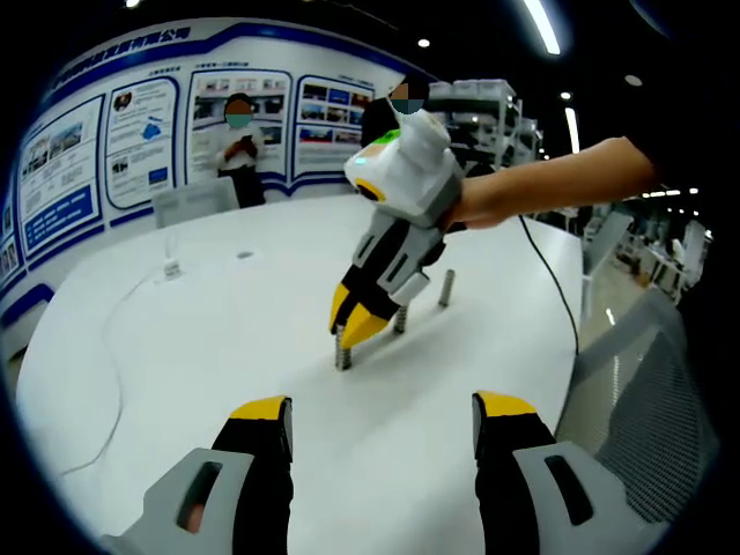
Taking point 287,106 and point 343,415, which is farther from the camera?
point 287,106

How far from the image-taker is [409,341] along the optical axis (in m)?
0.29

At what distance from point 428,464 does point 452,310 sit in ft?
0.79

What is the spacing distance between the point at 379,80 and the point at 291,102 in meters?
1.13

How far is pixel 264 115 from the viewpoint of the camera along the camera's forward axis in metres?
1.60

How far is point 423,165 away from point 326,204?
93.4 centimetres

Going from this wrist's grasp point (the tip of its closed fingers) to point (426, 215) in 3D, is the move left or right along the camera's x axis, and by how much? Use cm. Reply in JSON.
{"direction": "right", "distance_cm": 3.2}

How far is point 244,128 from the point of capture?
1.37 meters

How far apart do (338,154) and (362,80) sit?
0.94 meters

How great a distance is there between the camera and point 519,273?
1.672ft

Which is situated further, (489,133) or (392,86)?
(392,86)

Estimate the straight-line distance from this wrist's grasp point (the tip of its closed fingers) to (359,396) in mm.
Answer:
114

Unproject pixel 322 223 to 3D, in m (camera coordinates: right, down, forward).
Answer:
(-0.169, -0.183, 0.726)

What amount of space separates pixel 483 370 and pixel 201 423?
0.30m

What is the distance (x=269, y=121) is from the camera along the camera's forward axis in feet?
5.49

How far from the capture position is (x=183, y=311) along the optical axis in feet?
0.94

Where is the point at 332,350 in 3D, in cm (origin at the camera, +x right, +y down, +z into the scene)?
(-5.0, 7.6, 26.7)

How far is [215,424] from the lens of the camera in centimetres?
15.8

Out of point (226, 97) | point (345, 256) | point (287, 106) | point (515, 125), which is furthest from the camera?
point (515, 125)

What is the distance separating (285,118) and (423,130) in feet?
7.53

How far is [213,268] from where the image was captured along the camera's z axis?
1.361 feet

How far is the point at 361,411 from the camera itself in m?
0.20

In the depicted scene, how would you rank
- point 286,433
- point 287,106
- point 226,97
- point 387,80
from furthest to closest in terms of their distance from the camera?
point 387,80 → point 287,106 → point 226,97 → point 286,433

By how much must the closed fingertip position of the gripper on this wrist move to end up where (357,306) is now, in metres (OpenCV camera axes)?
(-0.020, -0.038, 0.092)

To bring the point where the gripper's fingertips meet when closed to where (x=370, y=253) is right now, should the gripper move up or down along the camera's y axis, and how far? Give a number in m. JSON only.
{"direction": "up", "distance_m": 0.085}

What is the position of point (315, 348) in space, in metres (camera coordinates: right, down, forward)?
(-0.071, 0.074, 0.267)

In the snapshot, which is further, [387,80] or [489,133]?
[387,80]
